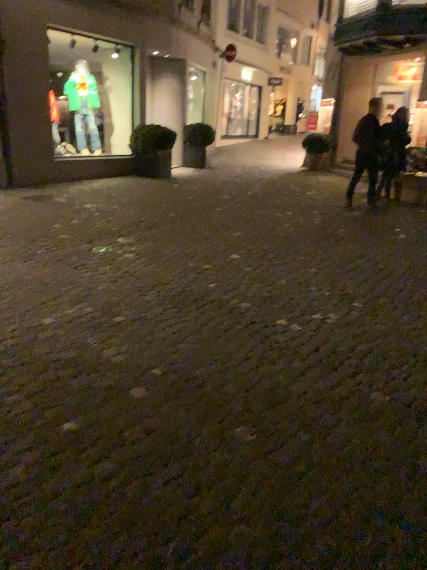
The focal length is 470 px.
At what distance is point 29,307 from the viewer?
11.1ft

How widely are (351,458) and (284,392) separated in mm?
545

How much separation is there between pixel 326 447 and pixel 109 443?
3.09ft

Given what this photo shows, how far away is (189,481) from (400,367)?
1.54m

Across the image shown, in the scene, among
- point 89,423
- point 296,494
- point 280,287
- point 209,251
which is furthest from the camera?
point 209,251

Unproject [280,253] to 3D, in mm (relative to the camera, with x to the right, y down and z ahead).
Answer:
(704, -259, 4914)

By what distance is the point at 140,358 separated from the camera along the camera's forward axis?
2707 mm

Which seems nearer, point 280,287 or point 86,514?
point 86,514

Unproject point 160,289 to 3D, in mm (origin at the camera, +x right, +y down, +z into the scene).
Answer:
(-426, 87, 3820)

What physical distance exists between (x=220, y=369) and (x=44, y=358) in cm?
99

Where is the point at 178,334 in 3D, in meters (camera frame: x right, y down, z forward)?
(-0.23, 0.36, 3.06)

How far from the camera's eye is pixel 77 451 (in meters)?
1.93

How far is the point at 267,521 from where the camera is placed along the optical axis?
1.64 m

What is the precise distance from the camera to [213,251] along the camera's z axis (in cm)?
479

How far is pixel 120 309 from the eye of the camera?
3.40 metres

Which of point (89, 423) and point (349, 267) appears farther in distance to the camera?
point (349, 267)

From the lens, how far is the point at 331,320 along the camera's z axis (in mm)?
3473

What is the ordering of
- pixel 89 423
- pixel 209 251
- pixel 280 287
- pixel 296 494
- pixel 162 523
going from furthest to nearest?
1. pixel 209 251
2. pixel 280 287
3. pixel 89 423
4. pixel 296 494
5. pixel 162 523

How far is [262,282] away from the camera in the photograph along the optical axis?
13.6ft

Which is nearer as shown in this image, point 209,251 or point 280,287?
point 280,287

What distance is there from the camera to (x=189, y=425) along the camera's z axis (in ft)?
7.01

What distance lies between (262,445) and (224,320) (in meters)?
1.36

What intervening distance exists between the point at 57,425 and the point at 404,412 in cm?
165
